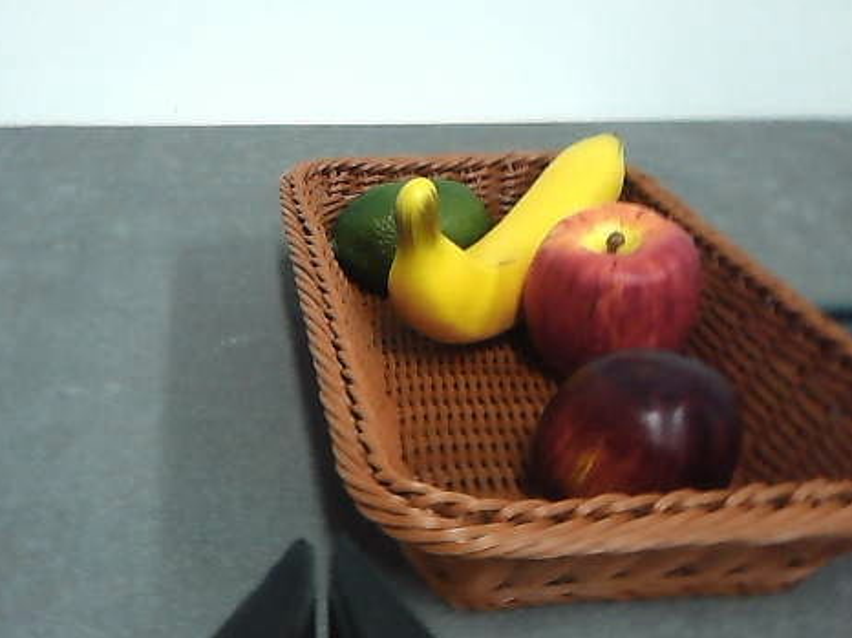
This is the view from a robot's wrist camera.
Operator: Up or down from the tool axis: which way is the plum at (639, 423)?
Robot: down
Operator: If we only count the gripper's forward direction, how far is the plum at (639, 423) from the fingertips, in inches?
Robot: around 4.9 in
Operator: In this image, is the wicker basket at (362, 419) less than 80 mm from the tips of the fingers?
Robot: no
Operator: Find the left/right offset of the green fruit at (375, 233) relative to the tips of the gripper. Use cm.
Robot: 2.5 cm right
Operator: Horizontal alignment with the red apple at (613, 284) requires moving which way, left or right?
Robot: right
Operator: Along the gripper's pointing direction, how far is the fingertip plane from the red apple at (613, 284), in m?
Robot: around 0.206 m
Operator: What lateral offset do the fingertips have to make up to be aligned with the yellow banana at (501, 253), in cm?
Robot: 8.0 cm right
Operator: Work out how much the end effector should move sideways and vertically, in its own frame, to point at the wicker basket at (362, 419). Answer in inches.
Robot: 0.4 in right and 1.3 in down
